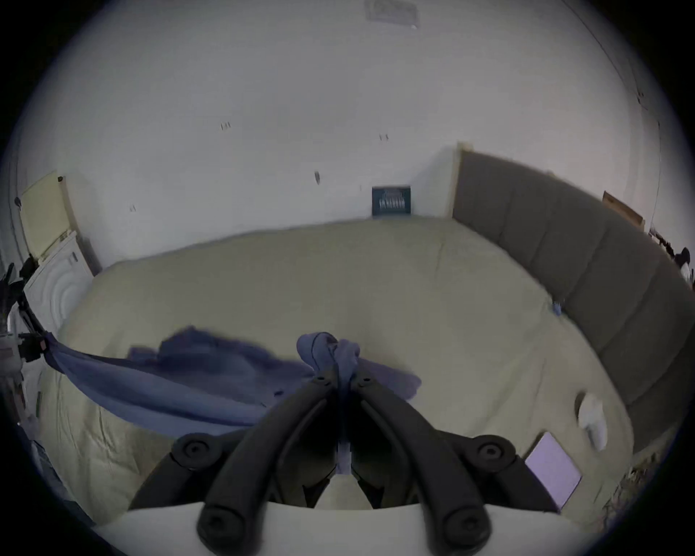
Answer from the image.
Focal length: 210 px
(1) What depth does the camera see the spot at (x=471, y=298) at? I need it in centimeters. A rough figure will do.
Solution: 40
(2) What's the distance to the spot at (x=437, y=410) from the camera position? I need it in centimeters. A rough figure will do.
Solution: 24
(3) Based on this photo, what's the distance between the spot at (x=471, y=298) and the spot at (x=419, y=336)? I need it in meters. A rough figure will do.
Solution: 0.16
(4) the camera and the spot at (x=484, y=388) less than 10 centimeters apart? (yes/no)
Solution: No.
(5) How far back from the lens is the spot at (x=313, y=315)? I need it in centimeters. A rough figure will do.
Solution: 41
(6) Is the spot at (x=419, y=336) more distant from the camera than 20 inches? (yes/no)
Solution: No.
